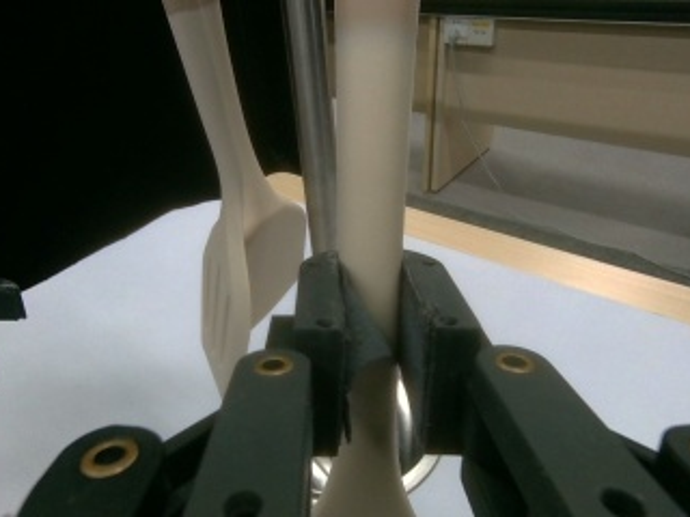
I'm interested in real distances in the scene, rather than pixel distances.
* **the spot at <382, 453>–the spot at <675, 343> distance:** 15.6in
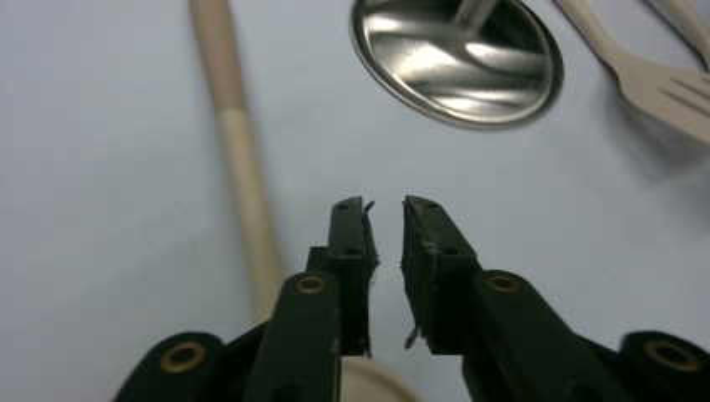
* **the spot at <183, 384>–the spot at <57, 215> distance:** 5.2in
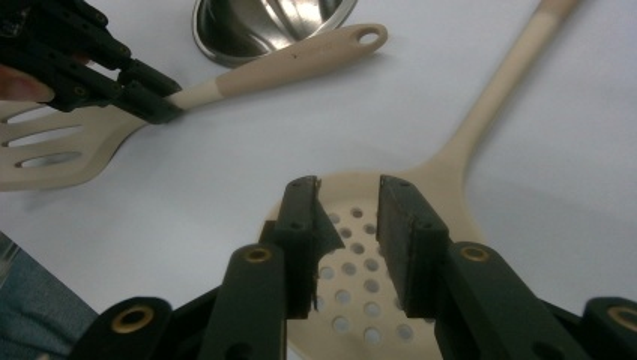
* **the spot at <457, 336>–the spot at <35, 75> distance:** 8.8in
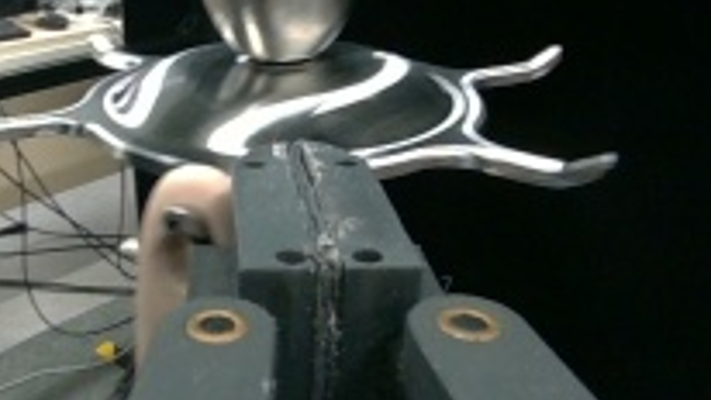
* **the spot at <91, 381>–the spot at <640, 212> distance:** 41.1in
